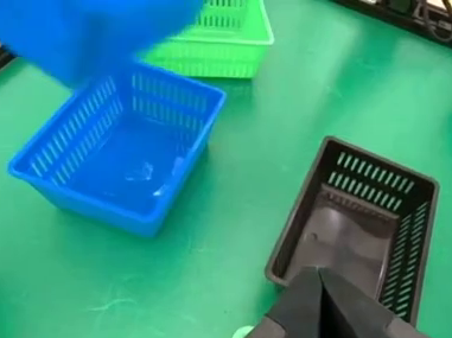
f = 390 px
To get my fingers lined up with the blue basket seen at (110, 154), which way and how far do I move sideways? 16.6cm left
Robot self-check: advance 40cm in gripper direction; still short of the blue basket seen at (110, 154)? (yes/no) no
